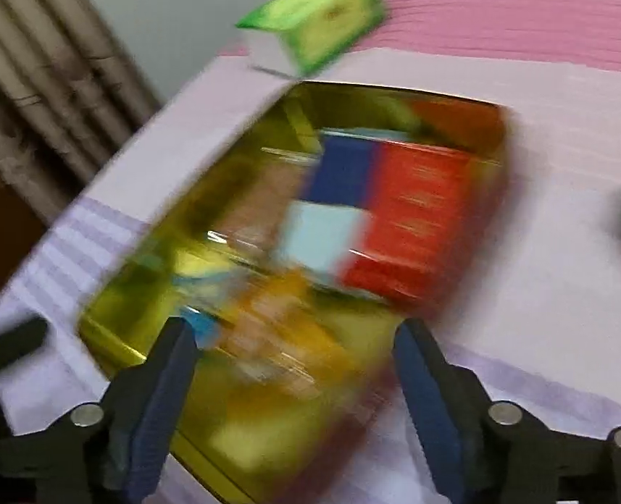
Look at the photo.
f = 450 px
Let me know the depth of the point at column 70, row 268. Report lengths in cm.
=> 37.0 cm.
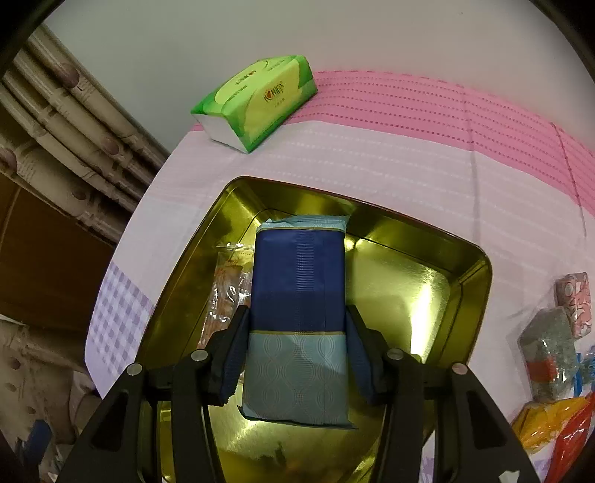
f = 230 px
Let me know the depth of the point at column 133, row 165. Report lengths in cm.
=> 65.0 cm.
